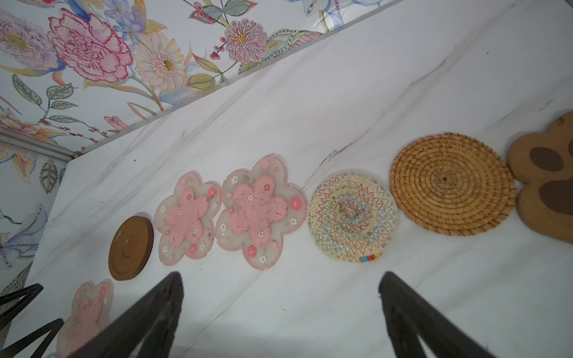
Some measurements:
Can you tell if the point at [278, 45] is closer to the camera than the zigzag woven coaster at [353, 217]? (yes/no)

no

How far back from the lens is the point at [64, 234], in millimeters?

511

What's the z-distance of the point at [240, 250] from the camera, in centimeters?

29.6

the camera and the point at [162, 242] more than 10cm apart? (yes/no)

yes

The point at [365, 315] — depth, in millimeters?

212

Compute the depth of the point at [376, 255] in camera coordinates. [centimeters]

22.2

